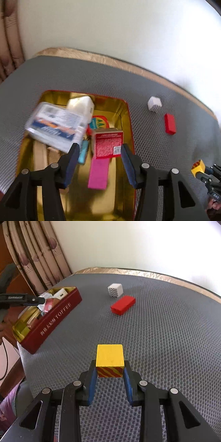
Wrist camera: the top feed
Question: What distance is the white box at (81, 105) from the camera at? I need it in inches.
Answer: The camera is 7.8 inches from the white box at (81, 105).

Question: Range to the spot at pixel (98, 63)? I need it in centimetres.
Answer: 38.6 centimetres from the camera.

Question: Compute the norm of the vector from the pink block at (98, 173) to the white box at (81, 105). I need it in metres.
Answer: approx 0.134 metres

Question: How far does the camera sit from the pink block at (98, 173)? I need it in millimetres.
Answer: Maybe 163 millimetres.

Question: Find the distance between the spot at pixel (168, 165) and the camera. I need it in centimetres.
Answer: 22.7 centimetres or so.

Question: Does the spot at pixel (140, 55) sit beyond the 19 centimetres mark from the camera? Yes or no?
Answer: yes

